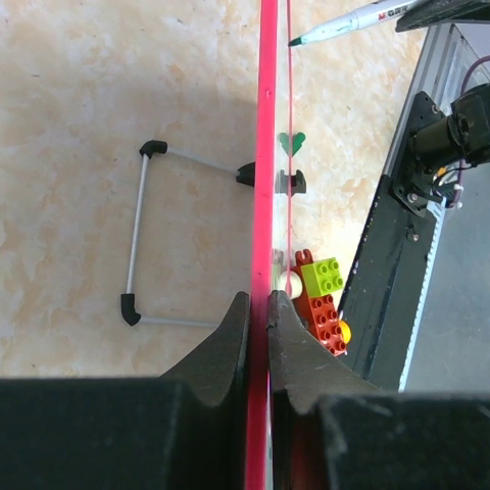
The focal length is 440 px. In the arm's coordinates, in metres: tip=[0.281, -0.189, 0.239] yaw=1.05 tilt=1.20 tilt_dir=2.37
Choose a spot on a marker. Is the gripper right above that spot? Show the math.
Marker: pixel (351, 22)
Spot straight below the gripper: (96, 334)
Gap right in the picture ≈ 0.055 m
Gap up in the picture ≈ 0.145 m
Picture right, in the arm's axes = (cos(yaw), sin(yaw)) = (cos(1.05), sin(1.05)) = (0.498, 0.867)
Picture up, in the arm's axes = (-sin(yaw), cos(yaw)) = (-0.867, 0.498)
Move = gap right × picture right + gap up × picture up = 0.055 × (0.498, 0.867) + 0.145 × (-0.867, 0.498) = (-0.098, 0.120) m
Target = tip + move = (0.281, -0.189) + (-0.098, 0.120) = (0.183, -0.069) m
Length of the move = √((-0.098)² + 0.120²) = 0.155 m
Lined up (within 0.02 m)? 0.155 ≥ 0.02, so no
